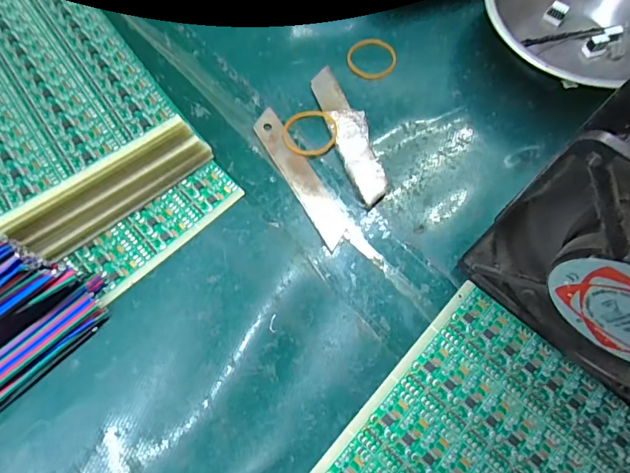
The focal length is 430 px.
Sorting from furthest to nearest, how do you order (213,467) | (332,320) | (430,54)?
1. (430,54)
2. (332,320)
3. (213,467)

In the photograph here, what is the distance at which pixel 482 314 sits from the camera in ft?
0.715

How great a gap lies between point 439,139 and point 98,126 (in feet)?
0.636

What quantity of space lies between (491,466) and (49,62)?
305 mm

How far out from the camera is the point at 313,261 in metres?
0.231

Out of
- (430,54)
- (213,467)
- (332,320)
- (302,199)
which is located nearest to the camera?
(213,467)

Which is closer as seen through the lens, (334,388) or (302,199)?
(334,388)

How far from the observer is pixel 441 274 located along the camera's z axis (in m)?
0.231

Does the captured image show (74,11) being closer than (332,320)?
No

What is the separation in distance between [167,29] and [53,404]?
24.1 cm

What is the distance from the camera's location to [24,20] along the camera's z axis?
0.247 meters

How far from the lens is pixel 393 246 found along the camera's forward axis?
0.779ft

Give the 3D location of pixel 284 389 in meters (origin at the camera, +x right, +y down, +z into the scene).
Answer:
(-0.015, 0.074, 0.208)

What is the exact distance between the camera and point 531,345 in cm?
21.2

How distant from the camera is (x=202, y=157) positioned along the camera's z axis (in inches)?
9.64

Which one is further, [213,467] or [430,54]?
[430,54]

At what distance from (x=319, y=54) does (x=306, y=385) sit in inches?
8.29

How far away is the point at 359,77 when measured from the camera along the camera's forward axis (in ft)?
0.919

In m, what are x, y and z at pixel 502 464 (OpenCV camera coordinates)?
(0.085, 0.104, 0.194)

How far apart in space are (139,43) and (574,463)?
344 millimetres

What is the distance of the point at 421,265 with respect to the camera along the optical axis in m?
0.233

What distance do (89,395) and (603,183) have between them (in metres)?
0.232

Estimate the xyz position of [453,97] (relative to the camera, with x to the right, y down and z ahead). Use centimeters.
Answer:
(9.0, -9.0, 27.7)
